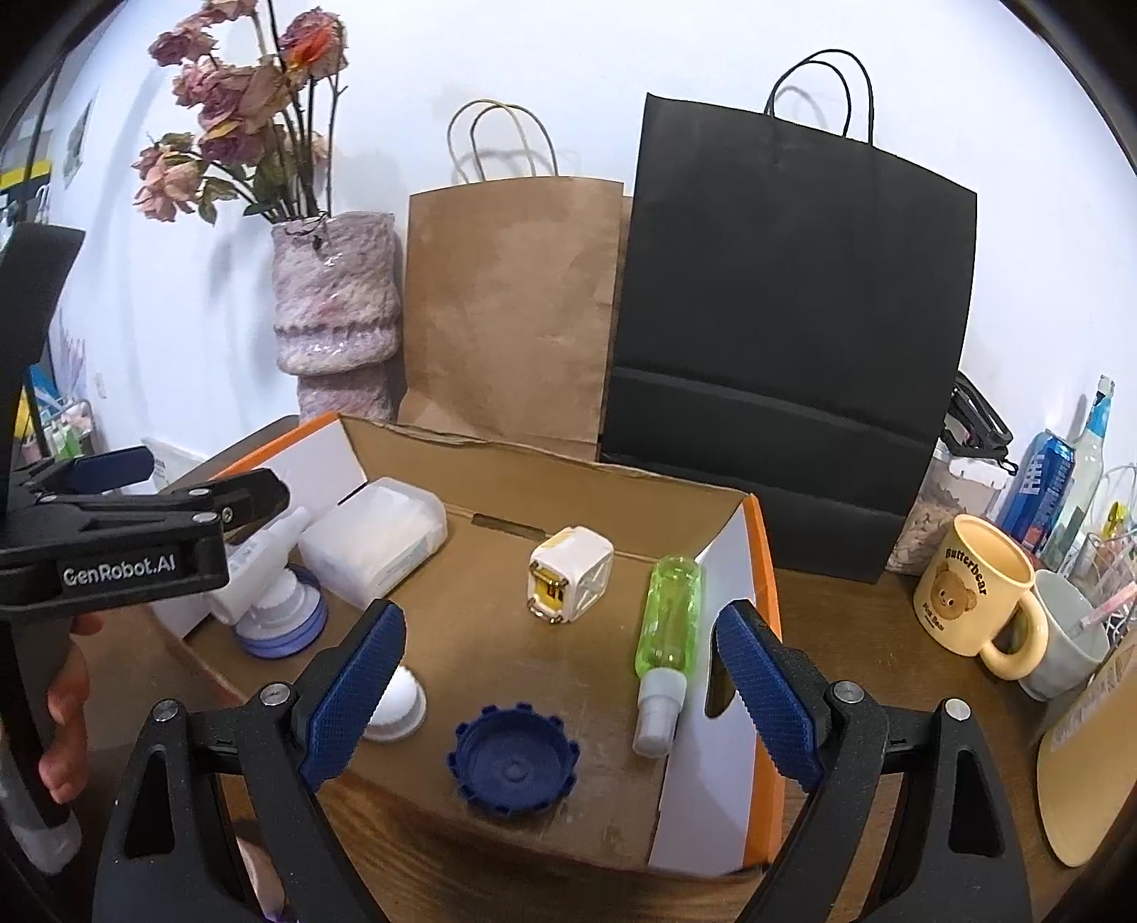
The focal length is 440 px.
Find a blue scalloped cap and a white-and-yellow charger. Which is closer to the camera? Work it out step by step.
Blue scalloped cap: pixel (515, 755), depth ≈ 15.9 cm
White-and-yellow charger: pixel (568, 576), depth ≈ 22.8 cm
Compare the depths: 15.9 < 22.8
Answer: blue scalloped cap
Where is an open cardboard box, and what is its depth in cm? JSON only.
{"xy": [541, 461], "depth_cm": 29.1}
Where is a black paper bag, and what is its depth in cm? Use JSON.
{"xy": [789, 320], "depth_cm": 23.7}
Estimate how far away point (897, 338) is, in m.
0.214
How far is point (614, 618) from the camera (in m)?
0.253
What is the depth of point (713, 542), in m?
0.276
